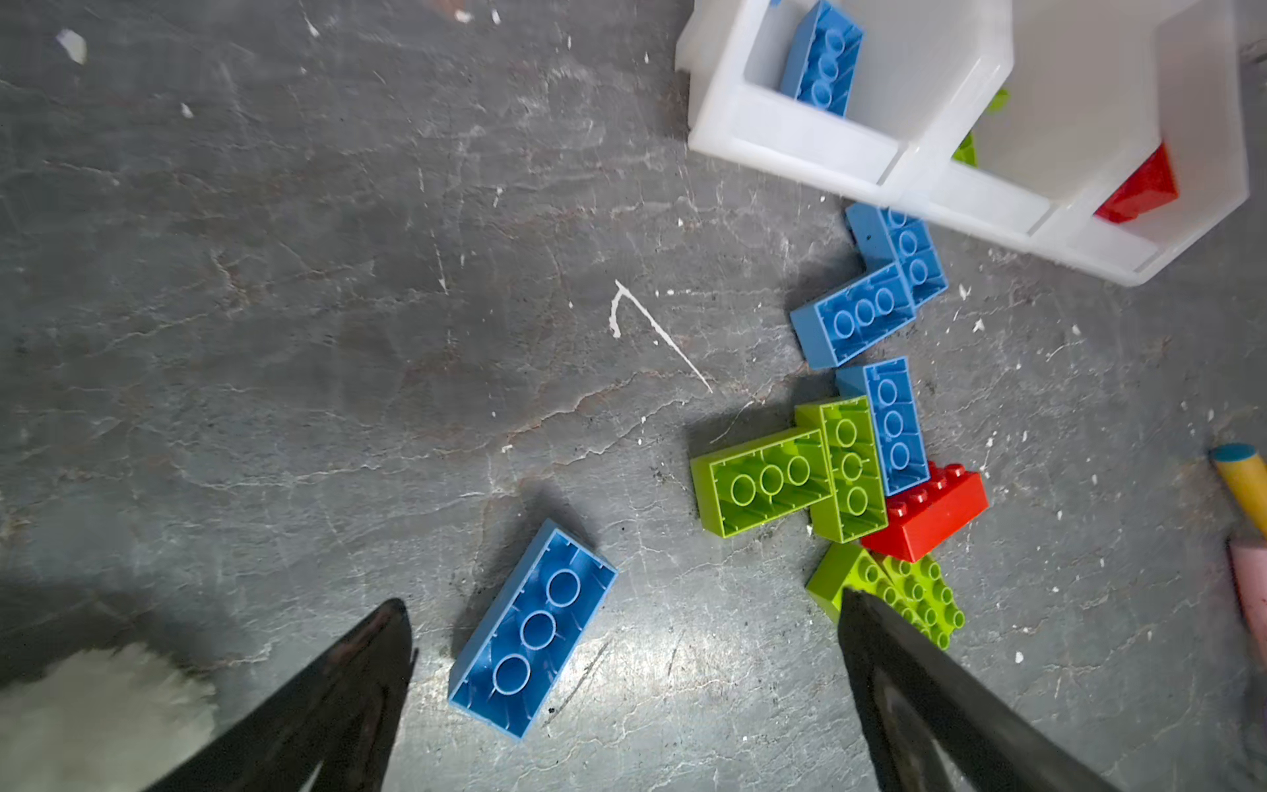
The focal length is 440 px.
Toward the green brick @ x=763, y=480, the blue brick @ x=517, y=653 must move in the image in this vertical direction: up.
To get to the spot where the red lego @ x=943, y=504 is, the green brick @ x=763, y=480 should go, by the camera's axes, 10cm to the right, 2cm down and 2cm forward.
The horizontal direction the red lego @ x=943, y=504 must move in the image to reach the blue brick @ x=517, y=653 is left.
